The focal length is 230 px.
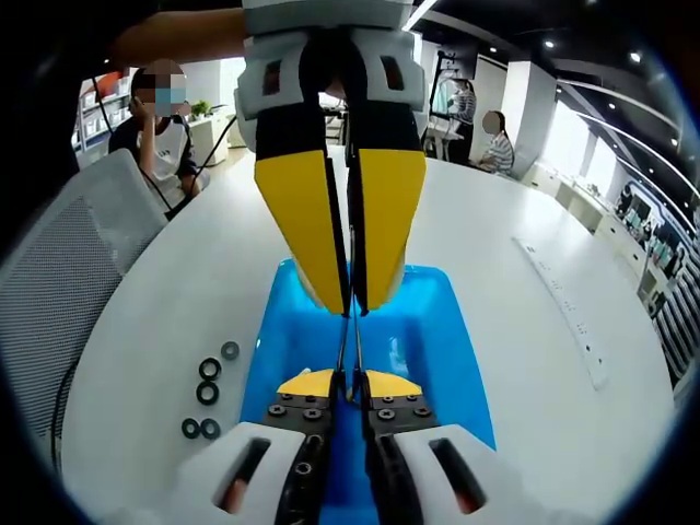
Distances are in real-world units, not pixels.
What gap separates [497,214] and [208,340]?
0.508m

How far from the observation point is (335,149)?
60.3 cm

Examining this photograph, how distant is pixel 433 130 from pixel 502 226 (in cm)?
181.1

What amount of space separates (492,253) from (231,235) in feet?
1.165

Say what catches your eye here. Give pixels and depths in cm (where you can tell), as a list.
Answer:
- thin tweezers (357, 340)
- washers (208, 394): 12.3 cm
- container (443, 361): 13.8 cm

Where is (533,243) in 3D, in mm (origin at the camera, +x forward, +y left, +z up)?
(332, -339, 46)

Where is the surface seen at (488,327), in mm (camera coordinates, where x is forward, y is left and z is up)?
(191, -133, -58)

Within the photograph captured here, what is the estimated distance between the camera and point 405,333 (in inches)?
7.08

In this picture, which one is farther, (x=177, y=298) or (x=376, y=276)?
(x=177, y=298)

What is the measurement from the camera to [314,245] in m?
0.060

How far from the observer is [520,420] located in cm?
11.8

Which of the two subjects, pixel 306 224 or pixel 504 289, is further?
pixel 504 289

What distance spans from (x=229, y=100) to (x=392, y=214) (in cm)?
487.3

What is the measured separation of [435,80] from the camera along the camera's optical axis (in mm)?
1245

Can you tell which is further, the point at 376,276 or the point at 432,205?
the point at 432,205

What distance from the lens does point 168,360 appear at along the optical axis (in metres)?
0.132

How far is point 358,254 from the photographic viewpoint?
0.066m

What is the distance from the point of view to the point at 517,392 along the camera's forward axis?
0.454 feet
